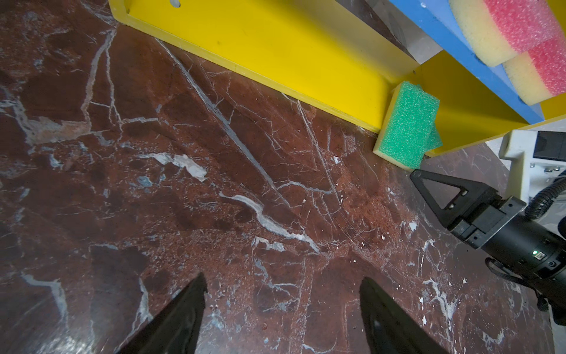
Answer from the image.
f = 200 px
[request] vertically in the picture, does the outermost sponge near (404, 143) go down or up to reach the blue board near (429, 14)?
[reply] up
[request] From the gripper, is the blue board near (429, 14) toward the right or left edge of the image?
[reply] right
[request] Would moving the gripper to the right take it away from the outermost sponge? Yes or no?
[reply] No.
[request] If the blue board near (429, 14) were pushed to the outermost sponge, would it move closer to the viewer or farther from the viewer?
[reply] farther
